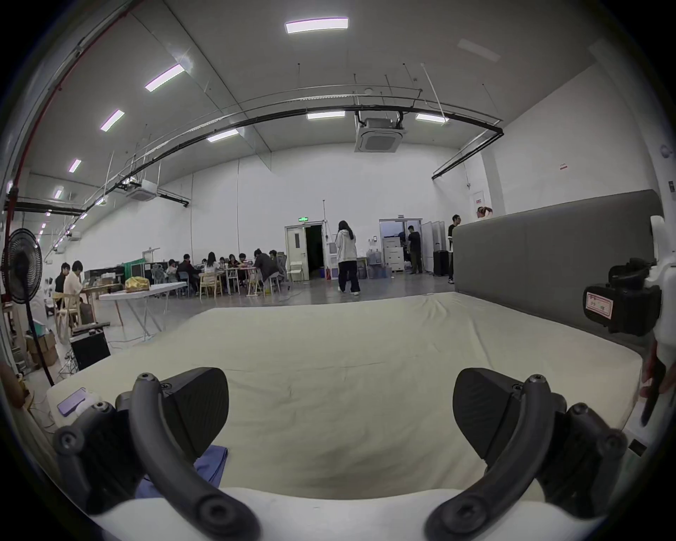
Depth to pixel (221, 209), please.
~7.07 m.

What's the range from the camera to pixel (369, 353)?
~0.65 m.

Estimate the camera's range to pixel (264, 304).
~3.99 m.

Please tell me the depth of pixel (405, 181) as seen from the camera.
~7.11 m.

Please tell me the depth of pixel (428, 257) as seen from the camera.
~6.88 m.

